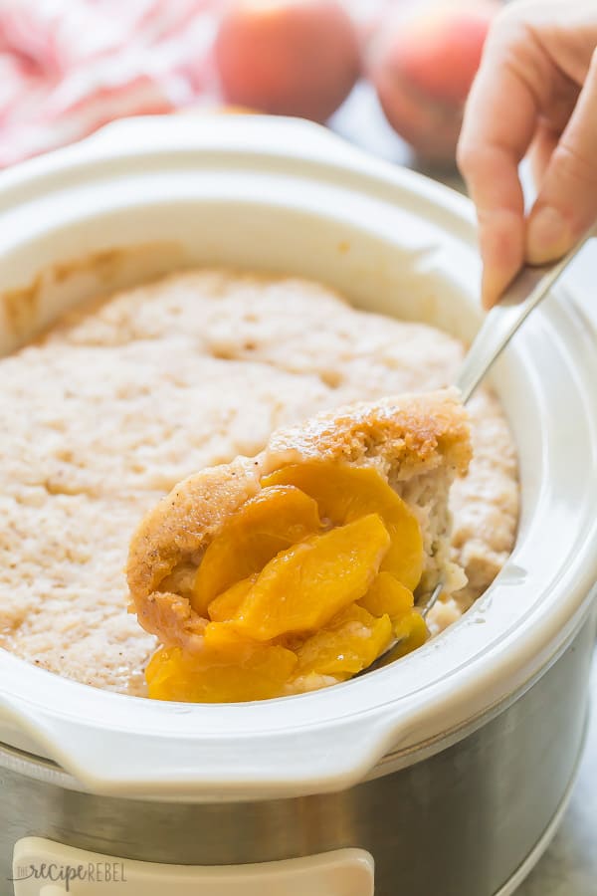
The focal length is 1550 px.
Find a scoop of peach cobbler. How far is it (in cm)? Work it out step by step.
Position in the image: (301, 554)
Opposite edges: (146, 670), (466, 428)
Size in pixels = sqrt((466 - 146)^2 + (670 - 428)^2) = 401 px
True size ≈ 10.0 cm
Depth = focal length * true size / size in pixels = 1550 * 10.0 / 401 = 38.7 cm
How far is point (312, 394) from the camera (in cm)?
49.5
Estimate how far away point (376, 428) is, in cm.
40.1
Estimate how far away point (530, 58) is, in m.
0.485
